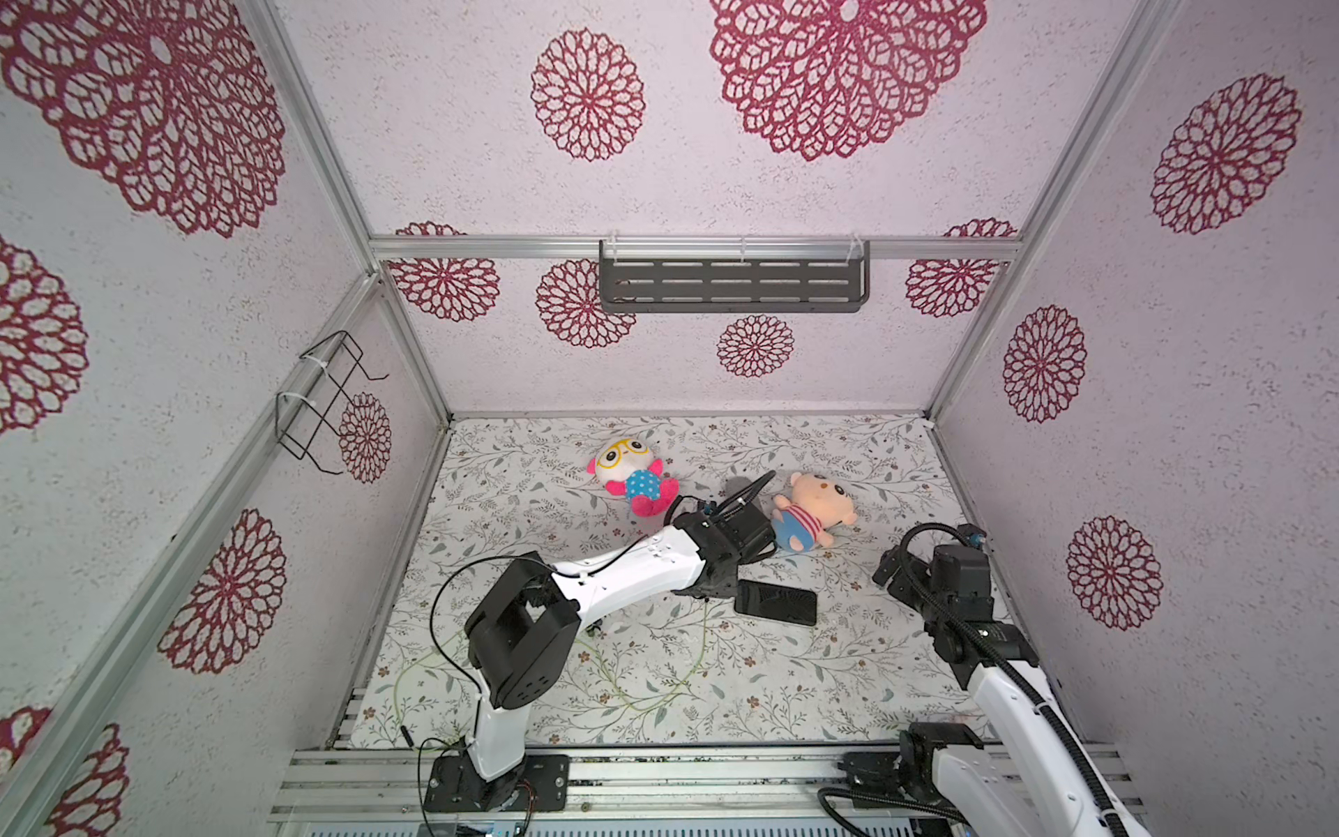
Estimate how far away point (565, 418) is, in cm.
123.8
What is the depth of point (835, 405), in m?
1.278
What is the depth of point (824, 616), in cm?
92.1
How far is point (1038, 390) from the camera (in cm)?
95.2
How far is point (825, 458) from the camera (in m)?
1.158
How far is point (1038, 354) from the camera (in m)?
0.946
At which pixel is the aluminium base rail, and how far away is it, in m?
(650, 787), 0.766 m
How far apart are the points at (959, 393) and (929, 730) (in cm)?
80.4
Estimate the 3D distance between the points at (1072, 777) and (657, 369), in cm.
96.5
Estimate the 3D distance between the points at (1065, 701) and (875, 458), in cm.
54.1
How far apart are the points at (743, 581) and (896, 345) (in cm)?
63.0
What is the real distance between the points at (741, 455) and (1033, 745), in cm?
75.3
